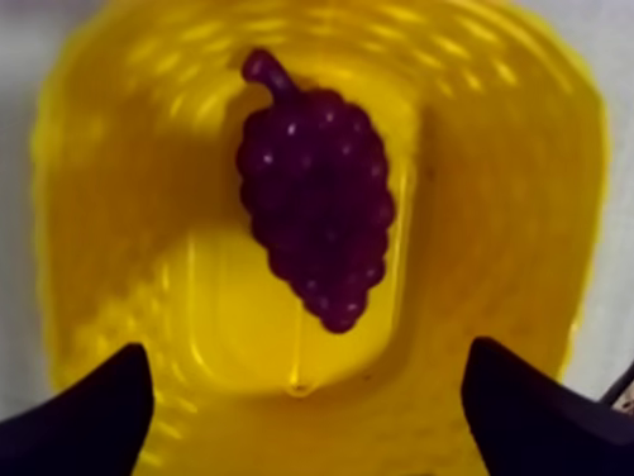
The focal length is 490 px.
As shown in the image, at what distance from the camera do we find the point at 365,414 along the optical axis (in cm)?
27.2

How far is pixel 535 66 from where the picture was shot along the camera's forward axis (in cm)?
15.3

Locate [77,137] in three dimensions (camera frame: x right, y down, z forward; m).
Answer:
(-0.084, -0.036, 0.155)

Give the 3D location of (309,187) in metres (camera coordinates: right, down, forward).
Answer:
(-0.004, -0.024, 0.234)

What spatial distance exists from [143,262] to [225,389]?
0.328 ft

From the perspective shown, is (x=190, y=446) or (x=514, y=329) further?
(x=190, y=446)

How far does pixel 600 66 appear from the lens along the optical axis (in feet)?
0.800

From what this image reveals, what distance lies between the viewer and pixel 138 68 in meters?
0.173

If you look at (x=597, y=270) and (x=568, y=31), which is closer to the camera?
(x=568, y=31)

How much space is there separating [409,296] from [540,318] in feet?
0.334

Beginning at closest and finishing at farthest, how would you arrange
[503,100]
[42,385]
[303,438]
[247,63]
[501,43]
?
[501,43] → [503,100] → [247,63] → [303,438] → [42,385]

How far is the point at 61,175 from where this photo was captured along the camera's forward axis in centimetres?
14.8

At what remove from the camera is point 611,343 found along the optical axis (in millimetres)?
283

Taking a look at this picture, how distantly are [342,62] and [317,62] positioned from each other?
0.013m

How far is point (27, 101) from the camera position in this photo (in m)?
0.245

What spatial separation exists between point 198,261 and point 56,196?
12.3cm

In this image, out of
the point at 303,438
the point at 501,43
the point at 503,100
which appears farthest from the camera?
the point at 303,438

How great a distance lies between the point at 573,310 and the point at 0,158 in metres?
0.311

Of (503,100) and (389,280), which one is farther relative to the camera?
(389,280)

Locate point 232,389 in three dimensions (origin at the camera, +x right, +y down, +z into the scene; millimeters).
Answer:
(-50, 90, 280)

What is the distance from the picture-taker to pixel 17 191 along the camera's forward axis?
25.8cm

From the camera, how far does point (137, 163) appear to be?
0.681 ft

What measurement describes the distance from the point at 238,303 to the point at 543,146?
7.04 inches
